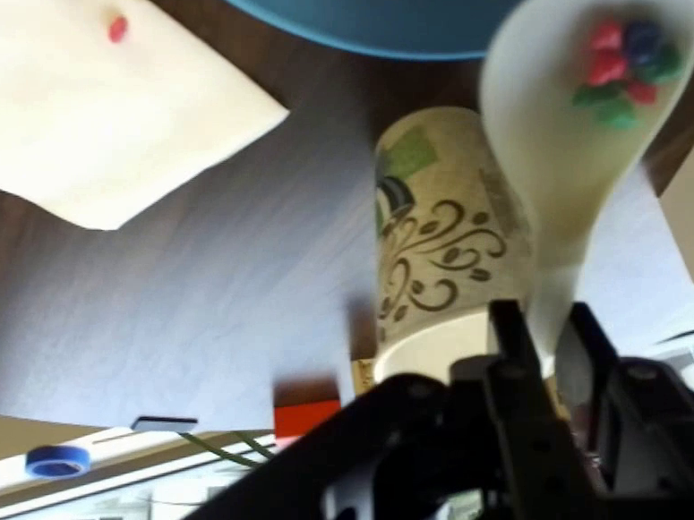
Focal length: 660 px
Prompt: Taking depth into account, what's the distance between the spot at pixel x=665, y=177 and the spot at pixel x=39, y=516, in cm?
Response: Approximately 136.3cm

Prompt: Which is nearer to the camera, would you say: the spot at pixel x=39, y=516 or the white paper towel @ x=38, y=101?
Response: The white paper towel @ x=38, y=101

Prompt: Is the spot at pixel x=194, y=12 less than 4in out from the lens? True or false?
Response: False

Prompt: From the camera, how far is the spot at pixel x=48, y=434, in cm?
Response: Approximately 113.8cm

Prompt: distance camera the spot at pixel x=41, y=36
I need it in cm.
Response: Approximately 24.5cm

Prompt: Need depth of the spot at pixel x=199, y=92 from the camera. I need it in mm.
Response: Approximately 278mm

